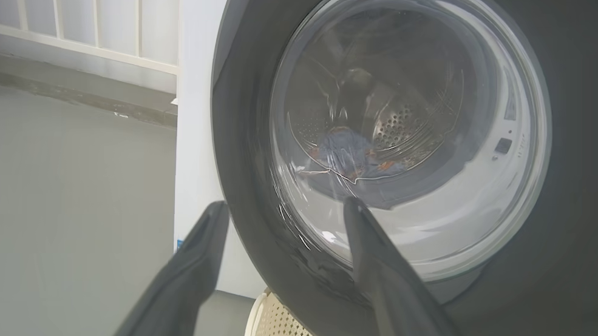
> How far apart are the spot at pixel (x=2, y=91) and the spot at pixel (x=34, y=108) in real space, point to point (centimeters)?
27 centimeters
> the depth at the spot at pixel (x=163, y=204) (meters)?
0.87 meters
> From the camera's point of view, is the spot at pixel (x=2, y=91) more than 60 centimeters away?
yep
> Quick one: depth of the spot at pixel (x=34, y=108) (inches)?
49 inches
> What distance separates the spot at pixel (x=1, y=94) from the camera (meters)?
1.28 meters
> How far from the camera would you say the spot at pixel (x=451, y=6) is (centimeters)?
37 centimeters
